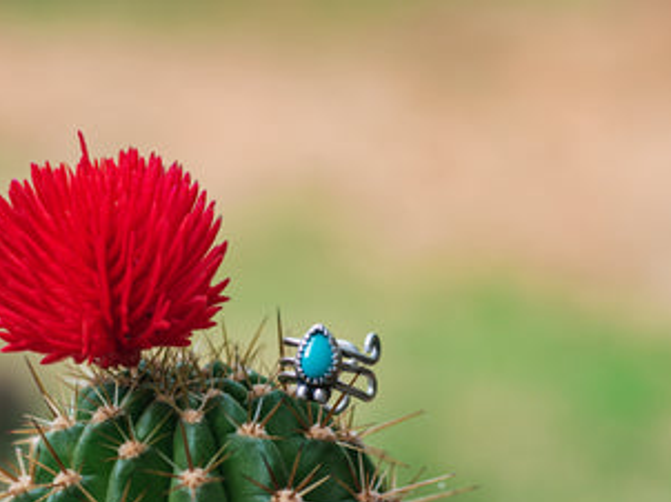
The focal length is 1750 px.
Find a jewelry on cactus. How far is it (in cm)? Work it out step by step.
Position in the image: (329, 367)
Endpoints: (281, 360), (374, 372)
Span in pixels = √((374 − 281)² + (372 − 360)²) = 94 px
Actual span ≈ 2.0 cm
Distance = focal length × actual span ÷ span in pixels = 1750 × 2.0 ÷ 94 = 37.2 cm
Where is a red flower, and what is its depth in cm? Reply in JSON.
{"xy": [101, 260], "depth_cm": 35.7}
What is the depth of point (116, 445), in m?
0.362
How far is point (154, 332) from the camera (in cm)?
36.3
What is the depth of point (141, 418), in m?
0.366
